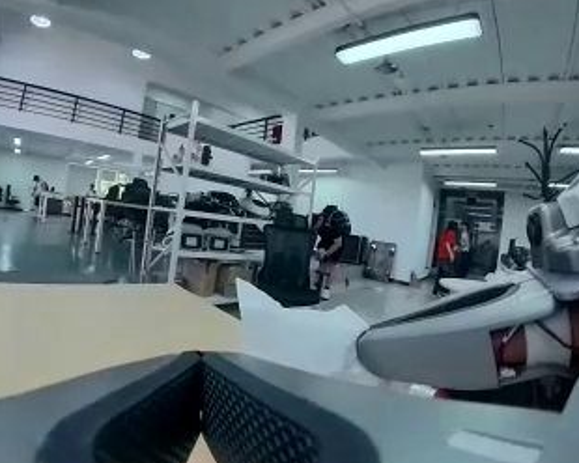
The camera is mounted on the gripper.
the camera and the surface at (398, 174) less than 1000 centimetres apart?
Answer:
Yep
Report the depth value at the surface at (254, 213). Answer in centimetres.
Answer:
301.3
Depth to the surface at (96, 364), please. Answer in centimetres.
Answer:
36.1
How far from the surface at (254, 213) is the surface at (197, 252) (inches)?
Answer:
34.0
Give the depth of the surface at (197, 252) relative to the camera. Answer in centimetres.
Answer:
237.7
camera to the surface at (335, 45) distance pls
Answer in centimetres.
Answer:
256.7
